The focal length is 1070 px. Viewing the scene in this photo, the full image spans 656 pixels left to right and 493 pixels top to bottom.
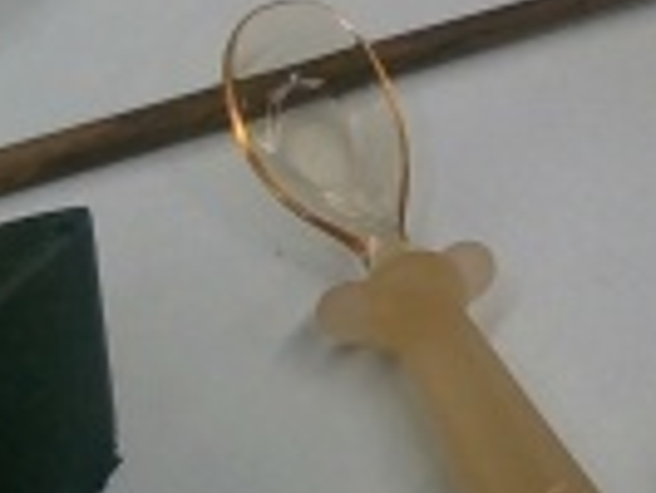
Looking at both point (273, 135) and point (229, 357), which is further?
point (273, 135)

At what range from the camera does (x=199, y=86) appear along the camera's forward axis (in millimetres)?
194

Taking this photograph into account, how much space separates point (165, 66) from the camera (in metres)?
0.196

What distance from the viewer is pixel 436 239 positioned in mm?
174

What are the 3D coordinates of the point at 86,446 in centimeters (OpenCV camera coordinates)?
(-1.8, 1.5, 8.8)

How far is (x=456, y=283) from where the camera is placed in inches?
6.28

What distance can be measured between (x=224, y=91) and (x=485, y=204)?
4.9 cm

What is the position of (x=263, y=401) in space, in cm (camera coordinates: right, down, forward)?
(-0.8, 2.2, 15.7)

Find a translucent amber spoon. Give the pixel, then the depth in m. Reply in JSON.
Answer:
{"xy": [451, 347], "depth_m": 0.151}

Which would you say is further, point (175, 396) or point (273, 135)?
point (273, 135)

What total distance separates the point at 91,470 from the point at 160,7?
13.3 centimetres

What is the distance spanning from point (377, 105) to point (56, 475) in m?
0.118

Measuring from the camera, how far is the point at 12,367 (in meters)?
0.077

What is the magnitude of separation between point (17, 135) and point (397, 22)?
0.070 meters

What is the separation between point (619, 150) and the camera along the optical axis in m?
0.185

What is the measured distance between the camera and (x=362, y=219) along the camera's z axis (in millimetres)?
175

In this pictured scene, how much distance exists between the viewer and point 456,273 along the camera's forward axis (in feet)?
0.526
